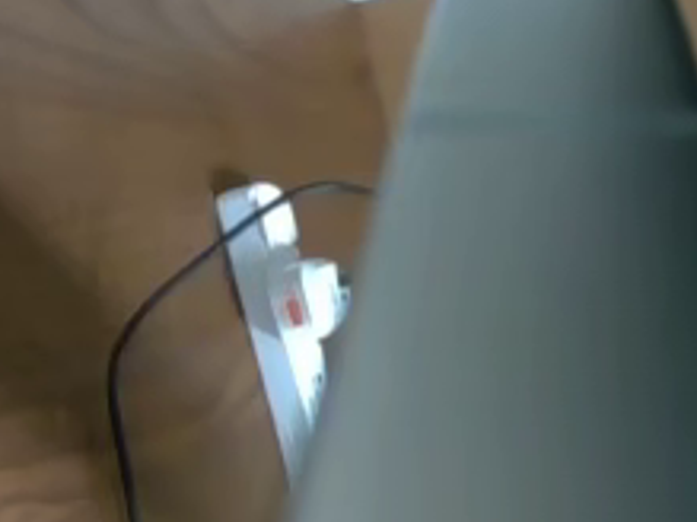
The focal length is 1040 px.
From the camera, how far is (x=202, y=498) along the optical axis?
610 mm

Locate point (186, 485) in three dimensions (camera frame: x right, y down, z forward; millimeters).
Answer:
(-84, 121, 600)

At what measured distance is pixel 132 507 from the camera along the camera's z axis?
1.800 feet

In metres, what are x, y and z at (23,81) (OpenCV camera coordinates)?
(-0.158, -0.091, 0.557)

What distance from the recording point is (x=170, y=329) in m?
0.629

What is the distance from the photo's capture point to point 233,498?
64.4cm

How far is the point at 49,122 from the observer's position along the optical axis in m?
0.571

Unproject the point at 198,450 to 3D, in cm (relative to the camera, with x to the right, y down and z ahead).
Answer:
(-8.0, 10.6, 62.0)

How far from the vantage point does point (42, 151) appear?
559 millimetres

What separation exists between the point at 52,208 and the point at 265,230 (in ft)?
0.597

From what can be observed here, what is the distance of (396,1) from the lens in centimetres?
117.4

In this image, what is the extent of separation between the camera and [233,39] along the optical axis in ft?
2.703

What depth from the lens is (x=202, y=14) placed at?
77.9cm
